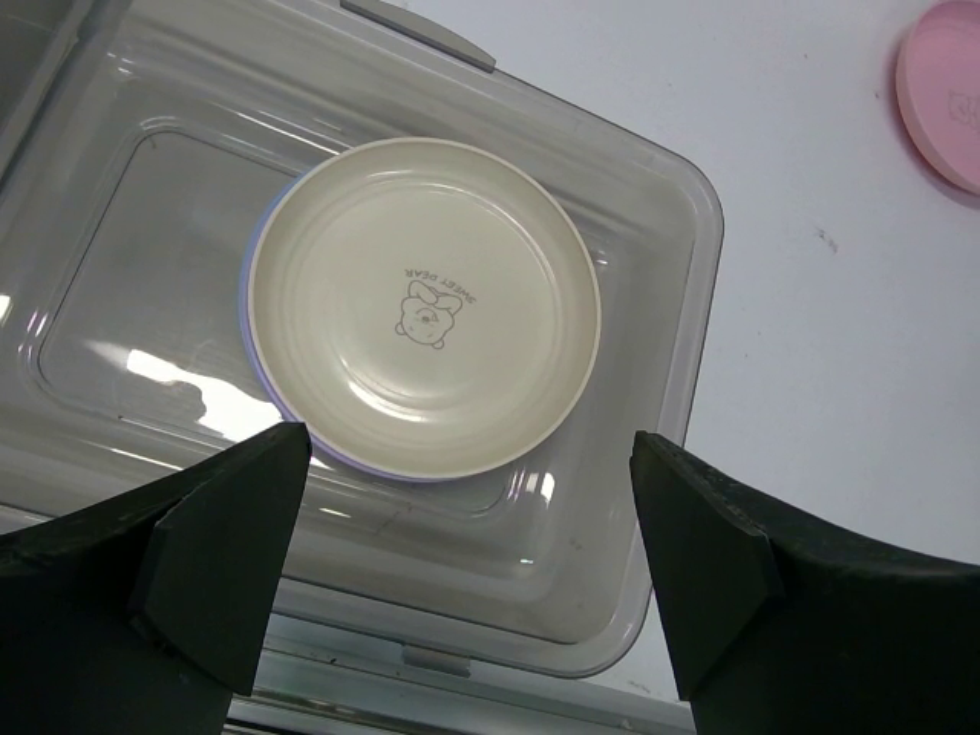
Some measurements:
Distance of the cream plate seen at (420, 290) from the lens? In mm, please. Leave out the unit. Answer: 338
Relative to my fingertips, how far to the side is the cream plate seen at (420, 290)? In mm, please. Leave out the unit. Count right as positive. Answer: -35
